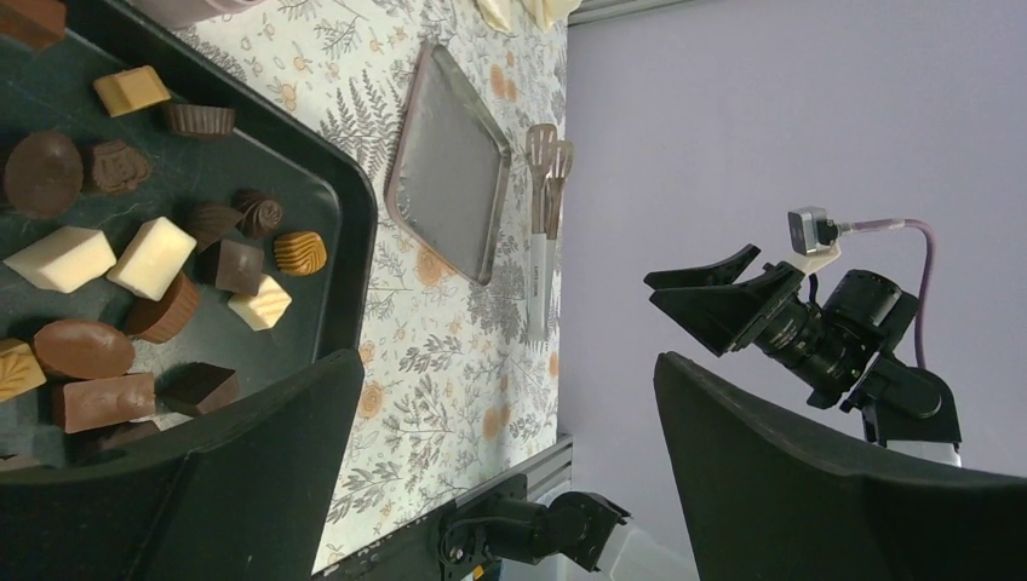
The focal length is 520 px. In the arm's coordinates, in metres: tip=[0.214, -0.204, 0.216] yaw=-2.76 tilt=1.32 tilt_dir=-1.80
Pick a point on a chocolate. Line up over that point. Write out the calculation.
Chocolate: pixel (44, 160)
Where the gripper would land: (113, 346)
Offset right in the picture ≈ -0.028 m
Offset up in the picture ≈ 0.075 m
Picture right, in the arm's axes = (cos(yaw), sin(yaw)) = (cos(-2.76), sin(-2.76)) = (-0.928, -0.372)
Picture up, in the arm's axes = (-sin(yaw), cos(yaw)) = (0.372, -0.928)
Move = offset right × picture right + offset up × picture up = -0.028 × (-0.928, -0.372) + 0.075 × (0.372, -0.928) = (0.054, -0.059) m
Target = tip + move = (0.214, -0.204) + (0.054, -0.059) = (0.268, -0.263) m
Distance to move = √(0.054² + (-0.059)²) = 0.080 m
Lined up before moving (within 0.02 m)? 0.080 ≥ 0.02, so no
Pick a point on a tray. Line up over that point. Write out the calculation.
Tray: pixel (273, 157)
Where the gripper would land: (113, 346)
Offset right in the picture ≈ 0.094 m
Offset up in the picture ≈ 0.114 m
Picture right, in the arm's axes = (cos(yaw), sin(yaw)) = (cos(-2.76), sin(-2.76)) = (-0.928, -0.372)
Picture up, in the arm's axes = (-sin(yaw), cos(yaw)) = (0.372, -0.928)
Move = offset right × picture right + offset up × picture up = 0.094 × (-0.928, -0.372) + 0.114 × (0.372, -0.928) = (-0.045, -0.141) m
Target = tip + move = (0.214, -0.204) + (-0.045, -0.141) = (0.169, -0.345) m
Distance to move = √((-0.045)² + (-0.141)²) = 0.148 m
Lined up before moving (within 0.02 m)? 0.148 ≥ 0.02, so no
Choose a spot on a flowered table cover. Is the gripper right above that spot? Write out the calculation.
Flowered table cover: pixel (458, 398)
Where the gripper would land: (113, 346)
Offset right in the picture ≈ 0.335 m
Offset up in the picture ≈ -0.069 m
Picture right, in the arm's axes = (cos(yaw), sin(yaw)) = (cos(-2.76), sin(-2.76)) = (-0.928, -0.372)
Picture up, in the arm's axes = (-sin(yaw), cos(yaw)) = (0.372, -0.928)
Move = offset right × picture right + offset up × picture up = 0.335 × (-0.928, -0.372) + (-0.069) × (0.372, -0.928) = (-0.337, -0.061) m
Target = tip + move = (0.214, -0.204) + (-0.337, -0.061) = (-0.123, -0.265) m
Distance to move = √((-0.337)² + (-0.061)²) = 0.342 m
Lined up (within 0.02 m)? 0.342 ≥ 0.02, so no
